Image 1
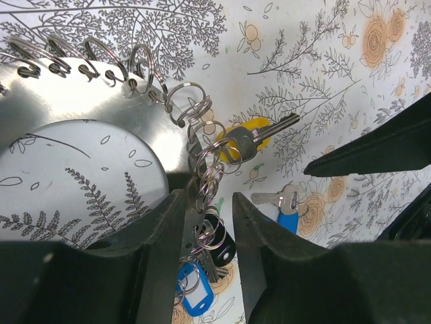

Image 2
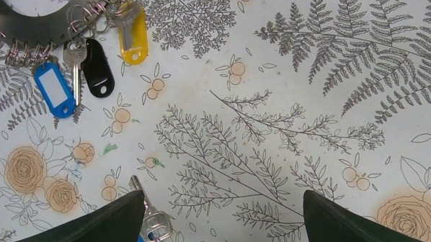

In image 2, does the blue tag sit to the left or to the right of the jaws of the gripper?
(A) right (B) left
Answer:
B
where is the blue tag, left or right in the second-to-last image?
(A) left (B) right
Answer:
B
